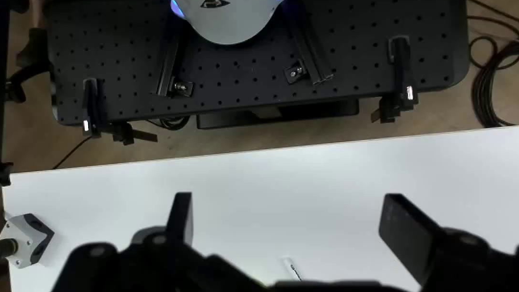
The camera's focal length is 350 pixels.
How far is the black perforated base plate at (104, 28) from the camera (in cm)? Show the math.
Actual span: about 68.0 cm
Opposite edges: (51, 60), (466, 30)
Span in pixels = sqrt((466 - 51)^2 + (60 - 30)^2) = 416 px
Depth = focal length * actual span / span in pixels = 350 * 68.0 / 416 = 57.2 cm
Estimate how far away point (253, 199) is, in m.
0.63
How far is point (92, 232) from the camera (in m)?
0.71
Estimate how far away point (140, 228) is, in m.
0.69
